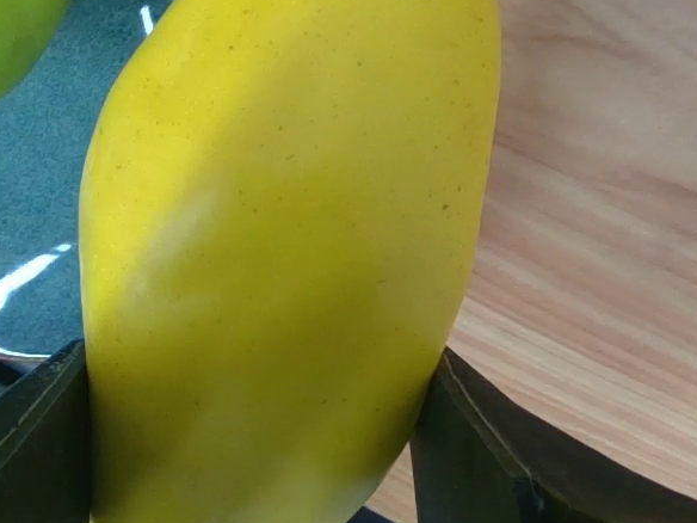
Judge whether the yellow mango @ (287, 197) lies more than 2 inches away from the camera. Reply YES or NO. YES
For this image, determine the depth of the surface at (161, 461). 4.6 inches
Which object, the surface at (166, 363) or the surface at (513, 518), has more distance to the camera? the surface at (166, 363)
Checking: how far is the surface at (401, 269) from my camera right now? 4.6 inches
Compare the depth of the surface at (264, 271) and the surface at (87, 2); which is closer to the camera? the surface at (264, 271)
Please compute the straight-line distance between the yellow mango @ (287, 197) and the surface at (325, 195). 0.2 inches
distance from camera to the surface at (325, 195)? 4.3 inches
